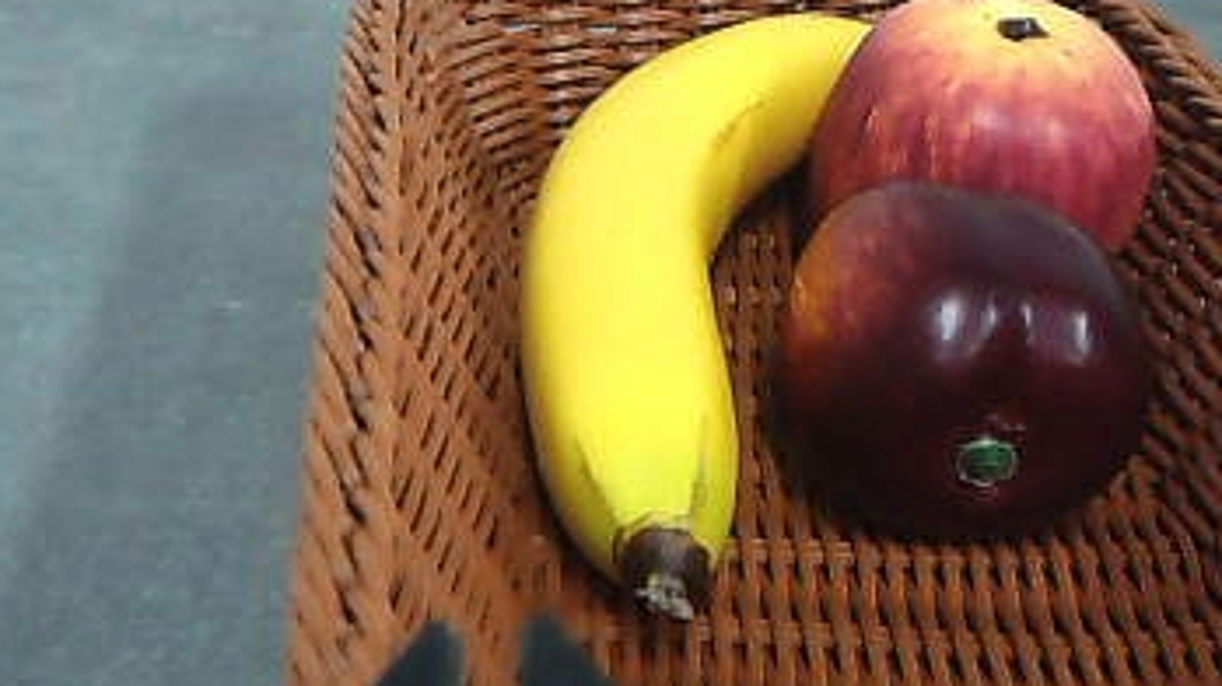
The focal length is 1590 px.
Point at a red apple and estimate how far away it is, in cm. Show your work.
Location: (1006, 92)
Edges: (833, 97), (1153, 128)
Size in the image = √((1153 − 833)² + (128 − 97)²) = 321 px
Actual size ≈ 6.4 cm
Depth = focal length × actual size / size in the image = 1590 × 6.4 / 321 = 31.7 cm
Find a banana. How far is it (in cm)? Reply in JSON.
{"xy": [625, 372], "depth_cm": 27.2}
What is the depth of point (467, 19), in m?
0.39
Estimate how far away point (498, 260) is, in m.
0.35
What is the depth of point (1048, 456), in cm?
27.4
